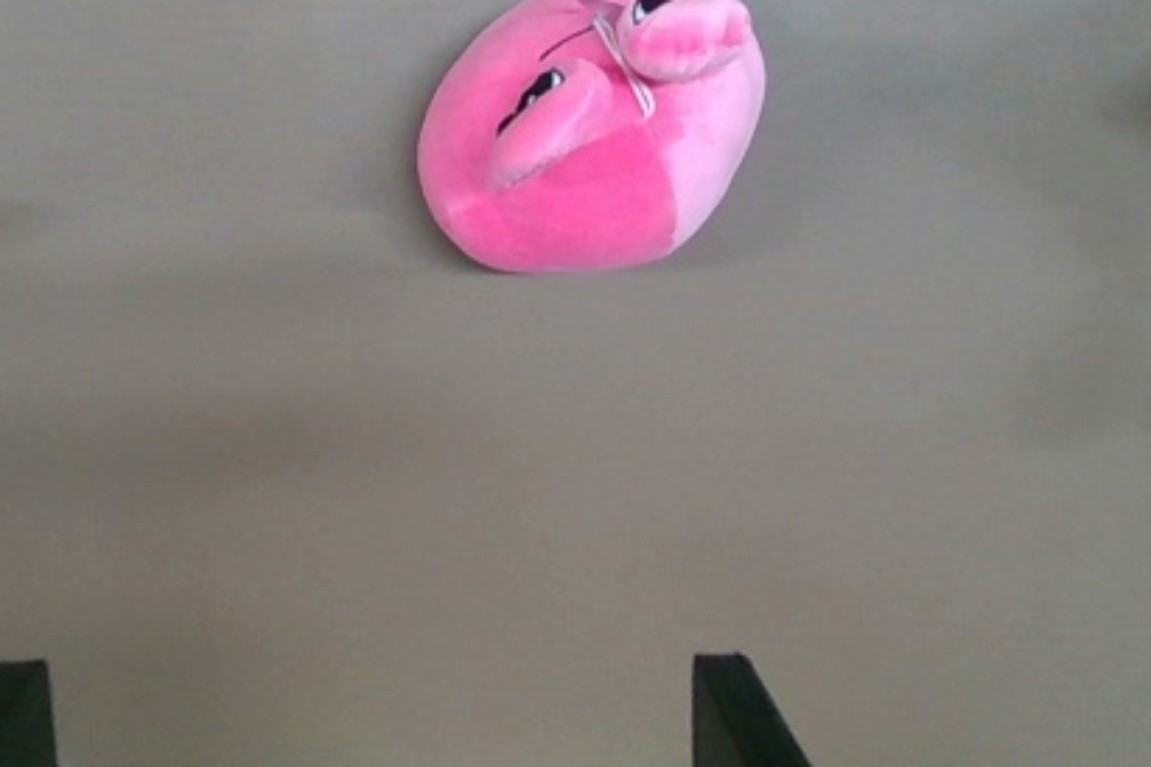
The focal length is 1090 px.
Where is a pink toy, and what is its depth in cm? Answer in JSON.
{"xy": [595, 124], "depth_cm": 51.1}
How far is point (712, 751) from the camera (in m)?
0.14
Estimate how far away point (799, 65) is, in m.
0.64
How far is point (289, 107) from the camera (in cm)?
64.5
